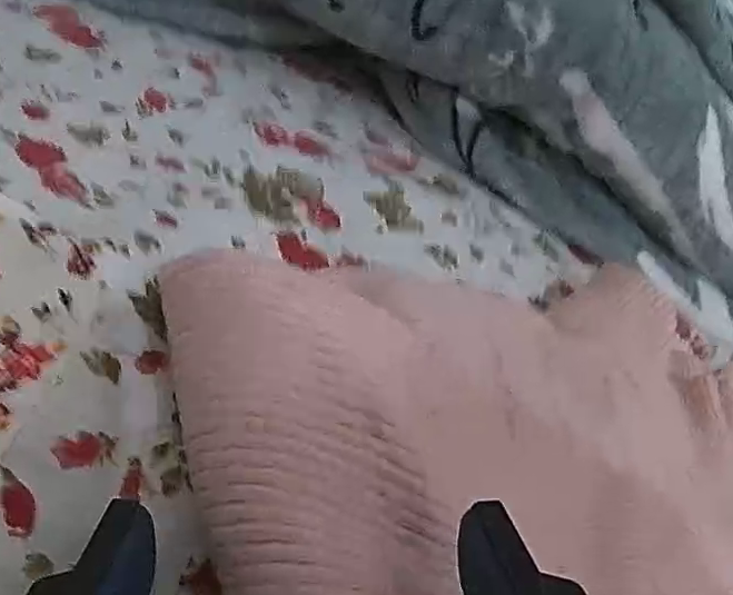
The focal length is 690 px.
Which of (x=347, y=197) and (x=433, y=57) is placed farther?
(x=433, y=57)

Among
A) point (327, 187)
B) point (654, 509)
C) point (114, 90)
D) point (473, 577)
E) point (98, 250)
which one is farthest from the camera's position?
point (327, 187)

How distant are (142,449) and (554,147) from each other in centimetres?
27.9

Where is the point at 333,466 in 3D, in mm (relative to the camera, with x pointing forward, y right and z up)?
(141, -7, -35)

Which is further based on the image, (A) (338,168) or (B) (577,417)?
(A) (338,168)

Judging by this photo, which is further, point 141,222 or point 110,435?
point 141,222

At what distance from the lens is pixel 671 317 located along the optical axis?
278 mm

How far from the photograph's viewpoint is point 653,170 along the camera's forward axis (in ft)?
1.064

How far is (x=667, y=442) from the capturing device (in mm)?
241

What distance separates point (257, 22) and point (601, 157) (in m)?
0.183

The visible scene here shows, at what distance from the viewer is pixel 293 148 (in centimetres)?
27.4

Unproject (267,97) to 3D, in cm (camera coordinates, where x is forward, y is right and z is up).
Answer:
(29.8, -4.3, 9.1)

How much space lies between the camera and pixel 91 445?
12.4 centimetres

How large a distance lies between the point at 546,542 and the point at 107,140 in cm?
18.5

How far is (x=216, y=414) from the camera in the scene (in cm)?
14.0

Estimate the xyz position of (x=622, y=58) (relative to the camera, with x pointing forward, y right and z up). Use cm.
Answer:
(29.6, 12.3, 11.4)

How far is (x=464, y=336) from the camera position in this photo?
0.221 metres

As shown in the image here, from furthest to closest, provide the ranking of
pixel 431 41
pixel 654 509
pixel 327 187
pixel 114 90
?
pixel 431 41, pixel 327 187, pixel 114 90, pixel 654 509

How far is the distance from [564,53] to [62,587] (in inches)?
11.55

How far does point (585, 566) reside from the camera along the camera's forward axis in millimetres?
166

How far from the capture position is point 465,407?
18.9 centimetres

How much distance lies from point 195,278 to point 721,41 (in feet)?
1.106

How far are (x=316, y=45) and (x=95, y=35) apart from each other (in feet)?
0.445
